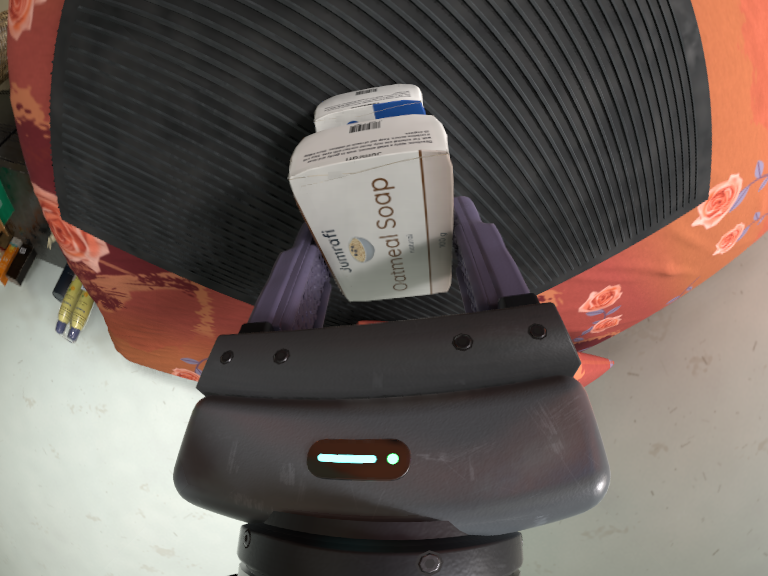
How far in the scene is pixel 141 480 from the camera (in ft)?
1.456

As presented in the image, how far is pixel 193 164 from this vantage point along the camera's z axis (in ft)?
0.592

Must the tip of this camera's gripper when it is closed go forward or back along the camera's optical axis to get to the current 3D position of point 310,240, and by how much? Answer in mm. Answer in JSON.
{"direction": "back", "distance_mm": 22}

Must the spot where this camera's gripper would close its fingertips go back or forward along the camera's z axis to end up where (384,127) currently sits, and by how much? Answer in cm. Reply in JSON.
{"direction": "back", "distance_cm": 5.1}

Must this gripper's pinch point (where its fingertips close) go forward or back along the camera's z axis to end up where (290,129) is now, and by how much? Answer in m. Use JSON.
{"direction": "forward", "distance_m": 0.019}

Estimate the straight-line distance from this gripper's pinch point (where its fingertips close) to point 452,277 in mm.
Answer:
186

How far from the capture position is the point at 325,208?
106mm

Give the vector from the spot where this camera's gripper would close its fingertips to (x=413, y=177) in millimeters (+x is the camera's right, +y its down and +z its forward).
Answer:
(8, -7, -55)

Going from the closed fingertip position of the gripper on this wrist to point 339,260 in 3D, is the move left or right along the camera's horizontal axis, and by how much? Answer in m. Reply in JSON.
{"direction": "left", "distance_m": 0.023}

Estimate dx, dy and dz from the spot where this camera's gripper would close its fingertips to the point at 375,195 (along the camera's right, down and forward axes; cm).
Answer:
(-0.6, -0.3, -4.8)

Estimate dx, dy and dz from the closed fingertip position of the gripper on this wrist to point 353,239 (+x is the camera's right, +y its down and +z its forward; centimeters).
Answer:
(-1.5, 1.0, -2.9)

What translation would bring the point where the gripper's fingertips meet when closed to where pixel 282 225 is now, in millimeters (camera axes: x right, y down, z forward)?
(-94, -25, 95)

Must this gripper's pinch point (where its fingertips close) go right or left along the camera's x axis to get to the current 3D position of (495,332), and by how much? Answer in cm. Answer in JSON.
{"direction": "right", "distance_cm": 2.3}

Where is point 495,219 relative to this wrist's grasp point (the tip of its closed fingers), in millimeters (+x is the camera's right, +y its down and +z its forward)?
(98, -31, 94)

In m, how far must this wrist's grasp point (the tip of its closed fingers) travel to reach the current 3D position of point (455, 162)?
0.091

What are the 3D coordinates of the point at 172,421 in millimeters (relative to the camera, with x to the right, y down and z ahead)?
(-571, 360, 579)

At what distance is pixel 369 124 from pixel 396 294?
90 millimetres

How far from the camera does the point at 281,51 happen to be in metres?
0.122

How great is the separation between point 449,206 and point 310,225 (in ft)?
0.184

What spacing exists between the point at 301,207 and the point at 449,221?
0.193ft
